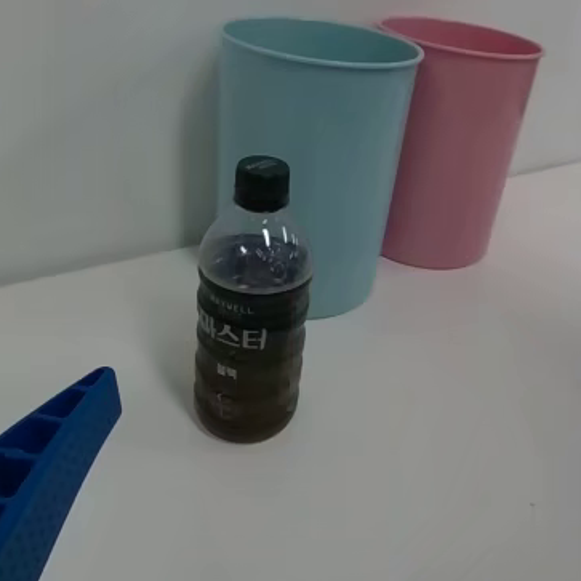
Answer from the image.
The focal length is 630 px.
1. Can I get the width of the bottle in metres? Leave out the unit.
0.066
